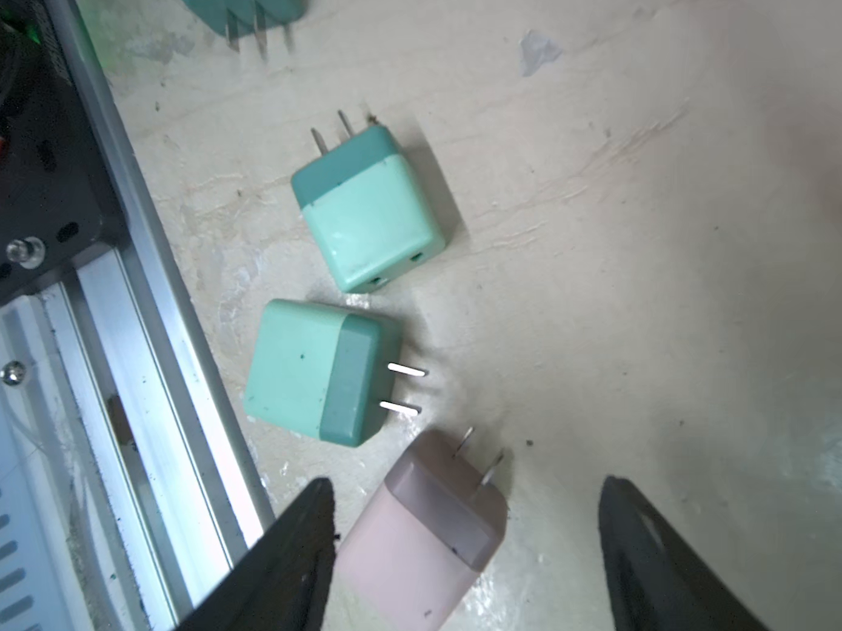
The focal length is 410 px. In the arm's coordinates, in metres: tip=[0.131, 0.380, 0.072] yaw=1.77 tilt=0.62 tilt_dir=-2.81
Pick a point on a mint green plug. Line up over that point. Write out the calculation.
Mint green plug: at (320, 383)
Going straight down, the gripper lands at: (487, 441)
Error right in the picture: about -0.056 m
Error up in the picture: about 0.021 m
Picture right, in the arm's axes = (cos(yaw), sin(yaw)) = (cos(1.77), sin(1.77)) = (-0.198, 0.980)
Picture up, in the arm's axes = (-sin(yaw), cos(yaw)) = (-0.980, -0.198)
Move = error right * picture right + error up * picture up = -0.056 * (-0.198, 0.980) + 0.021 * (-0.980, -0.198) = (-0.009, -0.059) m
Target = tip + move = (0.131, 0.380) + (-0.009, -0.059) = (0.122, 0.321) m
Length of the move = sqrt((-0.009)^2 + (-0.059)^2) = 0.060 m
Lined up before moving (within 0.02 m)? 0.060 >= 0.02, so no
